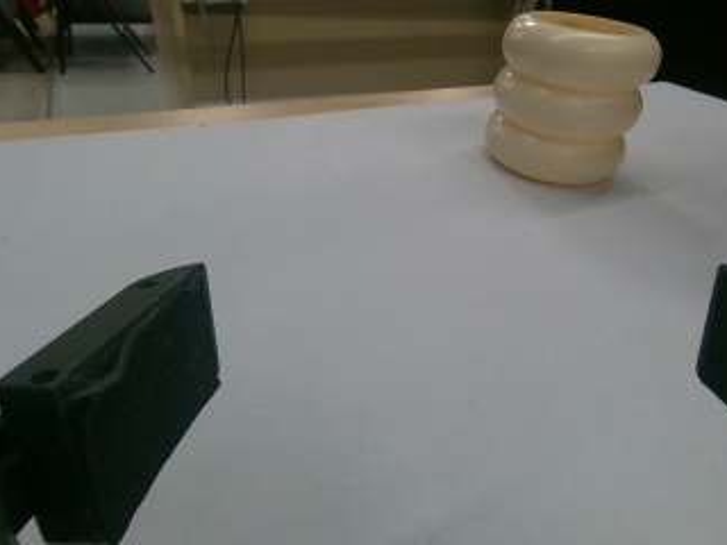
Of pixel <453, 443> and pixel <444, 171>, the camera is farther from pixel <444, 171>.
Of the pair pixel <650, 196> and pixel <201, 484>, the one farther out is pixel <650, 196>.
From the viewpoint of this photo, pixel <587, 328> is 8.7 inches away.
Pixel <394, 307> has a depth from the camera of 8.9 inches.
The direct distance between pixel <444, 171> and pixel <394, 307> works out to 6.3 inches.
